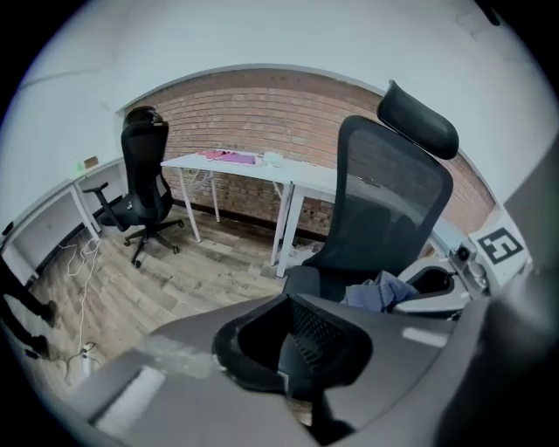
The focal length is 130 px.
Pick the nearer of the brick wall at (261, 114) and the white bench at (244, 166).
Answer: white bench
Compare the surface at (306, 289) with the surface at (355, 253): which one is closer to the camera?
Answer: surface at (306, 289)
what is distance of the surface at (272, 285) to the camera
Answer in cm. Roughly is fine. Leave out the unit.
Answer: 92
